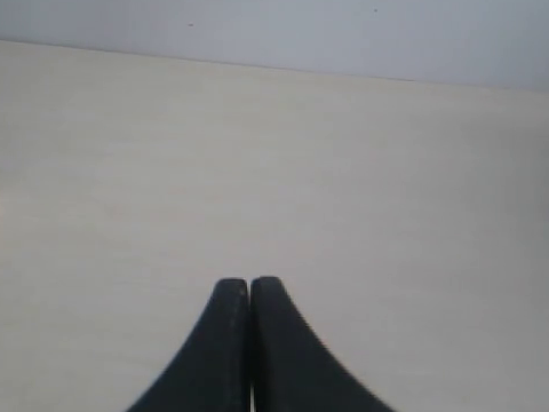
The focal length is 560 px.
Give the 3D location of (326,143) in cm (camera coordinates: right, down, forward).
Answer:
(5.0, -6.1, 54.7)

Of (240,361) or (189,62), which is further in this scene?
(189,62)

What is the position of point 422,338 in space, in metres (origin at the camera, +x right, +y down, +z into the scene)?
(0.092, 0.082, 0.367)

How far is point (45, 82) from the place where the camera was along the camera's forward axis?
586 mm

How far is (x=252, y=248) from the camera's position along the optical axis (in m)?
0.414

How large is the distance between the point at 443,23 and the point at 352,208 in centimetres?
30.2

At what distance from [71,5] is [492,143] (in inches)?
19.57

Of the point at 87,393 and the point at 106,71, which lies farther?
the point at 106,71

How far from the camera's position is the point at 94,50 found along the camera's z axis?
0.668 meters

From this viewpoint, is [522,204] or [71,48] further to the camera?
[71,48]

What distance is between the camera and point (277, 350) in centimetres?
8.9

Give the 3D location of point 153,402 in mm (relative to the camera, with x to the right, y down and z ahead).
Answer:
(-16, 25, 75)

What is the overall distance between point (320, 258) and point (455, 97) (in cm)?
34.5

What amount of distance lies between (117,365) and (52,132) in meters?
0.272

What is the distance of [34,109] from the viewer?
54.0 centimetres

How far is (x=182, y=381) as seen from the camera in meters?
0.080

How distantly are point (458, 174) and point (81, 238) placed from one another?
334 mm

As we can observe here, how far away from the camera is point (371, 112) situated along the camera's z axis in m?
0.611

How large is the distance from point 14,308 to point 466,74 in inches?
21.95

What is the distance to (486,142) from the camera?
583 millimetres

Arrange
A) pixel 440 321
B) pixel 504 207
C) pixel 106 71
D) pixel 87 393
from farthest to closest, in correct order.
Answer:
pixel 106 71
pixel 504 207
pixel 440 321
pixel 87 393

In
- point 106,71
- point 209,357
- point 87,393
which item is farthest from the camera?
point 106,71

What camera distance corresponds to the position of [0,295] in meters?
0.352
